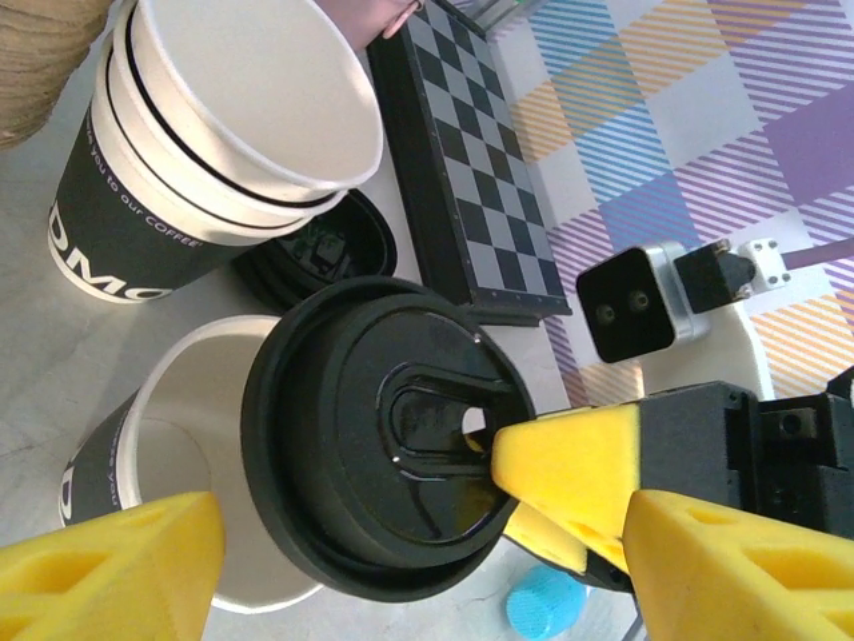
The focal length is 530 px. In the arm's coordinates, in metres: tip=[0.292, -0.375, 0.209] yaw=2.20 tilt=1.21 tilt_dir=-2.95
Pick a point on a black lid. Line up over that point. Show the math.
Black lid: at (371, 488)
Going straight down, the gripper lands at: (295, 544)
Error right in the image ≈ 0.012 m
Error up in the image ≈ 0.013 m
Image right, in the arm's axes = (cos(yaw), sin(yaw)) = (cos(2.20), sin(2.20)) = (-0.589, 0.808)
Image up, in the arm's axes = (-sin(yaw), cos(yaw)) = (-0.808, -0.589)
Move = error right · image right + error up · image up = 0.012 · (-0.589, 0.808) + 0.013 · (-0.808, -0.589) = (-0.018, 0.002) m
Goal = tip + move = (0.292, -0.375) + (-0.018, 0.002) = (0.274, -0.373) m
Distance to move = √((-0.018)² + 0.002²) = 0.018 m
Lined up before the move (within 0.02 m)? 0.018 < 0.02, so yes
